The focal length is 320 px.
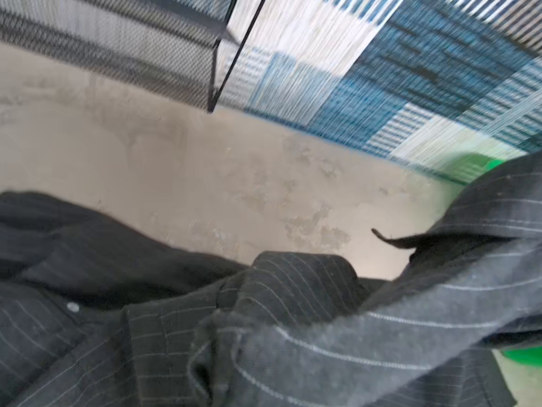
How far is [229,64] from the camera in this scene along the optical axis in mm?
534

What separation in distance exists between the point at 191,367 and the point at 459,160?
83.2 cm

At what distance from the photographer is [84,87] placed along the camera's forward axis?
1.459ft

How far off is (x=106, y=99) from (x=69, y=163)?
4.76 inches

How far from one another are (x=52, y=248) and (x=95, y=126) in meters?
0.195

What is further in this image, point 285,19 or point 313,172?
point 313,172

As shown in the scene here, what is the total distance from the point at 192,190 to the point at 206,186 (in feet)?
0.082

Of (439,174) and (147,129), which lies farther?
(439,174)

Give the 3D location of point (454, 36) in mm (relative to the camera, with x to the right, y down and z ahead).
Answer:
(264, -230, 544)

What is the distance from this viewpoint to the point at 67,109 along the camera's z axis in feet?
1.361

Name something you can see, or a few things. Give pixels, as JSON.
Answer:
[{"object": "pale button", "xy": [74, 308]}]

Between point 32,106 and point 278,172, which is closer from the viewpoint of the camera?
point 32,106

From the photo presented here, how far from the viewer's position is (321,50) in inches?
21.17

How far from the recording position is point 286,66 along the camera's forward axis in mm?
551

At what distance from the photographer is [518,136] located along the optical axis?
735 mm

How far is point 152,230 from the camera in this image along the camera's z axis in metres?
0.398

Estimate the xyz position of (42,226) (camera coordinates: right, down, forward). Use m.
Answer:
(-0.256, 0.024, 0.314)

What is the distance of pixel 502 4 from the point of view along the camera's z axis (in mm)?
514
